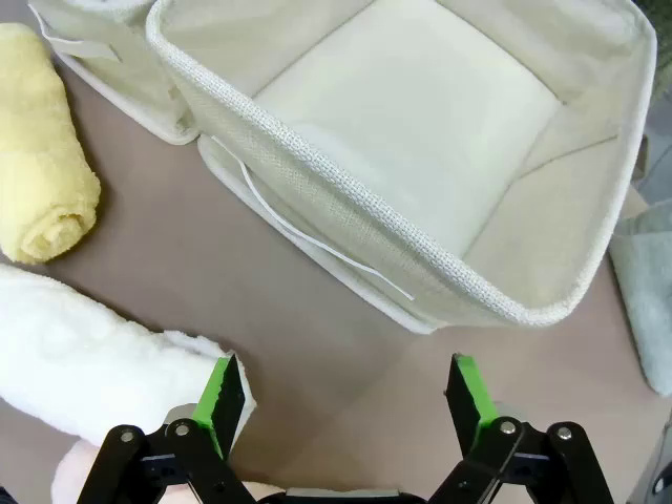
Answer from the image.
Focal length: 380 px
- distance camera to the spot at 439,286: 141 millimetres
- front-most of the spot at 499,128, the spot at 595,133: the spot at 595,133
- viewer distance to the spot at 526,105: 301 millimetres
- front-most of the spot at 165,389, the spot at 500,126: the spot at 165,389
